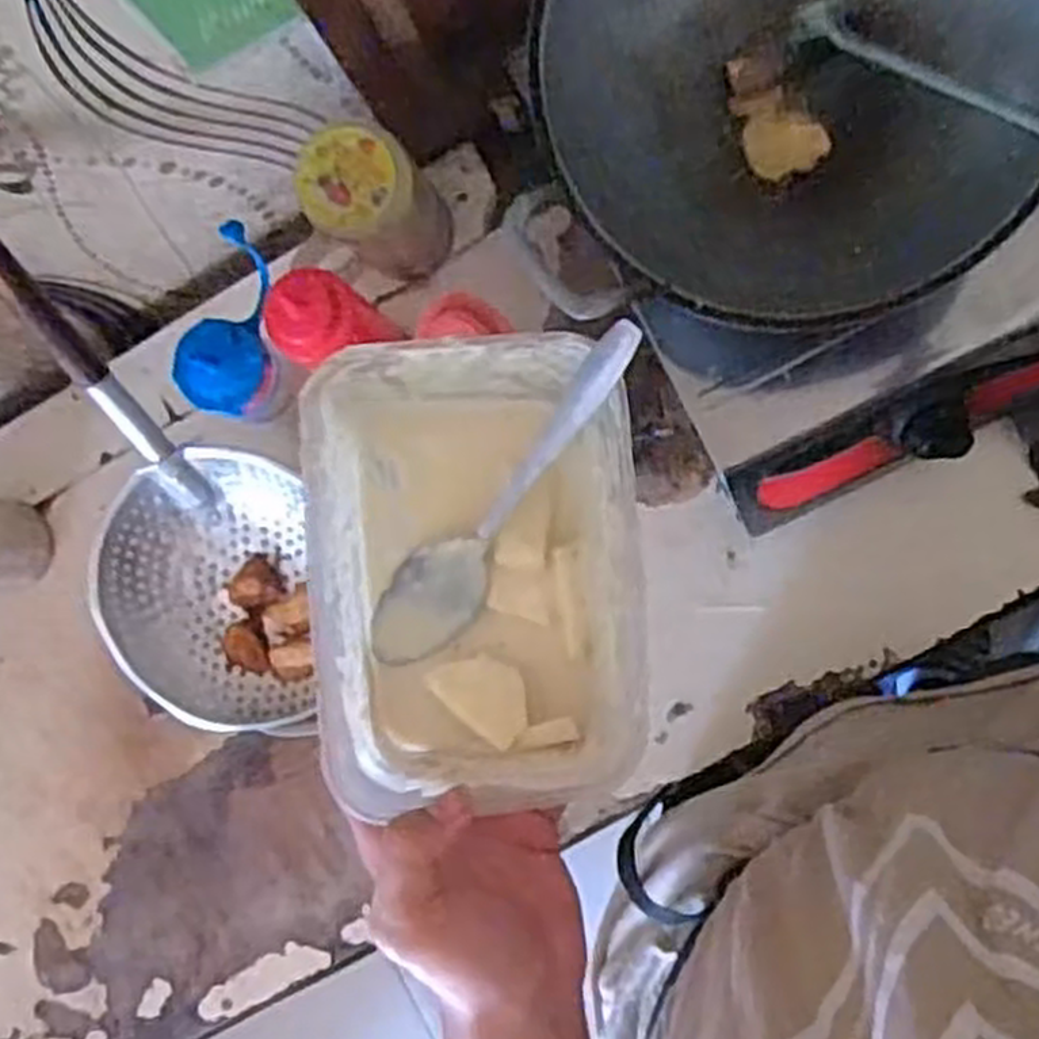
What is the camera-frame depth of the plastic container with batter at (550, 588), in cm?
41.7
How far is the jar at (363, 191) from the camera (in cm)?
75.9
